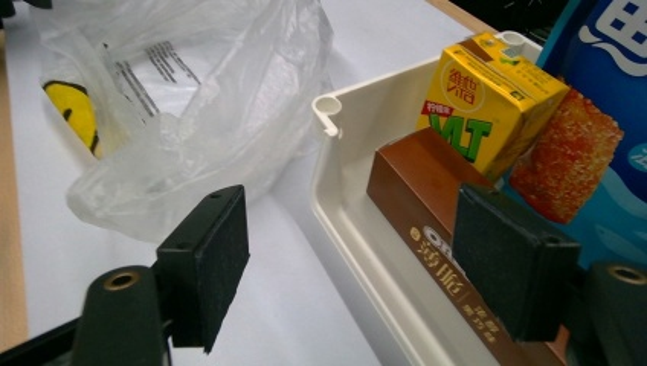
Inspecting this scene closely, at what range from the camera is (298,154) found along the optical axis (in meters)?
0.292

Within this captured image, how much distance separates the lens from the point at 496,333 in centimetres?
18.9

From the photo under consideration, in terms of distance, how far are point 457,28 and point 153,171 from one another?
0.406 m

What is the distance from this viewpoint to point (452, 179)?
0.210 m

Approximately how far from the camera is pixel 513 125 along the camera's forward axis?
0.607ft

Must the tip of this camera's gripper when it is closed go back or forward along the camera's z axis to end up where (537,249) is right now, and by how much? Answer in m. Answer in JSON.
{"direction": "back", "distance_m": 0.046}

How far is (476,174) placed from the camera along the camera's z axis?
21.3 cm

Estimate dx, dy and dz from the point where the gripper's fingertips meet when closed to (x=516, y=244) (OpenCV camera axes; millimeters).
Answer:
(34, 7, -39)

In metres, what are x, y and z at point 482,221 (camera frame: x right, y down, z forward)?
(0.042, 0.010, 0.086)

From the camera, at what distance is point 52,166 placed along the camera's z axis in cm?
28.2

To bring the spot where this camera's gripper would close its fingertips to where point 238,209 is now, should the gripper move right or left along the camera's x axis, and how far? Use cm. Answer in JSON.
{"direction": "left", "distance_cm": 3.2}

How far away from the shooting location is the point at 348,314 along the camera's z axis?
21.6 centimetres

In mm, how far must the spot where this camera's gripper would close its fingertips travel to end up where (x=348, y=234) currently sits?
137

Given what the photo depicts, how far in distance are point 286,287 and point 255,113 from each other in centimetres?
11.9

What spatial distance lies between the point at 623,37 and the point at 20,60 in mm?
529

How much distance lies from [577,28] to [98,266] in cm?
33.7

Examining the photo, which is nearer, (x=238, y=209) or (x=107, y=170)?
(x=238, y=209)

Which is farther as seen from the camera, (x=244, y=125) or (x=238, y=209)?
(x=244, y=125)

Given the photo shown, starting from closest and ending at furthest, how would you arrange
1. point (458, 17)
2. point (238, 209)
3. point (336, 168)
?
point (238, 209) < point (336, 168) < point (458, 17)

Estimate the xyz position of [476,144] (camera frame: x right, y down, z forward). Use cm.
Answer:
(9.9, -2.5, 21.3)

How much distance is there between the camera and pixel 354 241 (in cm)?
24.3

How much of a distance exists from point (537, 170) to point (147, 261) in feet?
0.899

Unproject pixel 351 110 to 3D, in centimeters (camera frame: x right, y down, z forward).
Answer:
(2.0, -5.1, 23.3)

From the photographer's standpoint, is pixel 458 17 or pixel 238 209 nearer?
pixel 238 209

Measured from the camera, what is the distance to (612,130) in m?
0.173

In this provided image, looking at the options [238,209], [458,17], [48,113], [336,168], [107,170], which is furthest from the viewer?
[458,17]

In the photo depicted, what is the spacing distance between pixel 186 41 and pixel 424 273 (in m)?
0.357
